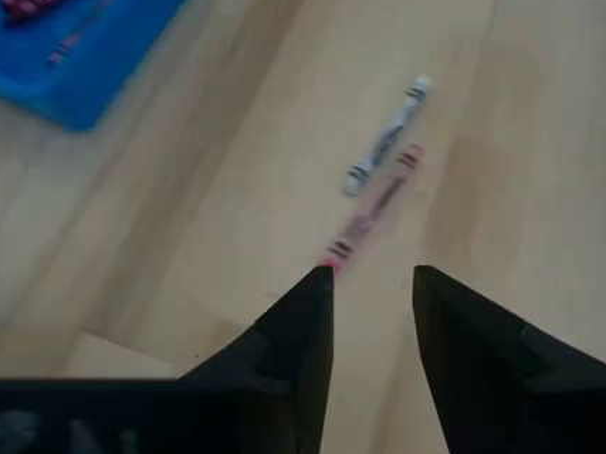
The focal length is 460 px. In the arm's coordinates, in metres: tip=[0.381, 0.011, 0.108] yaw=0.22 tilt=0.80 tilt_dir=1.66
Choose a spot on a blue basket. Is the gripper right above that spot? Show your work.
Blue basket: pixel (37, 47)
Going straight down, the gripper lands at: (329, 352)
Gap right in the image ≈ -0.158 m
Gap up in the image ≈ 0.150 m
Image right, in the arm's axes = (cos(yaw), sin(yaw)) = (cos(0.22), sin(0.22)) = (0.976, 0.218)
Image up, in the arm's axes = (-sin(yaw), cos(yaw)) = (-0.218, 0.976)
Move = gap right × image right + gap up × image up = -0.158 × (0.976, 0.218) + 0.150 × (-0.218, 0.976) = (-0.187, 0.112) m
Goal = tip + move = (0.381, 0.011) + (-0.187, 0.112) = (0.194, 0.123) m
Distance to move = √((-0.187)² + 0.112²) = 0.218 m
Lined up (within 0.02 m)? 0.218 ≥ 0.02, so no
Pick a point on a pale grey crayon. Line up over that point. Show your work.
Pale grey crayon: pixel (388, 134)
Going straight down, the gripper lands at: (329, 352)
Gap right in the image ≈ 0.030 m
Gap up in the image ≈ 0.112 m
Image right, in the arm's axes = (cos(yaw), sin(yaw)) = (cos(0.22), sin(0.22)) = (0.976, 0.218)
Image up, in the arm's axes = (-sin(yaw), cos(yaw)) = (-0.218, 0.976)
Move = gap right × image right + gap up × image up = 0.030 × (0.976, 0.218) + 0.112 × (-0.218, 0.976) = (0.005, 0.116) m
Goal = tip + move = (0.381, 0.011) + (0.005, 0.116) = (0.386, 0.127) m
Distance to move = √(0.005² + 0.116²) = 0.116 m
Already lined up (within 0.02 m)? 0.116 ≥ 0.02, so no
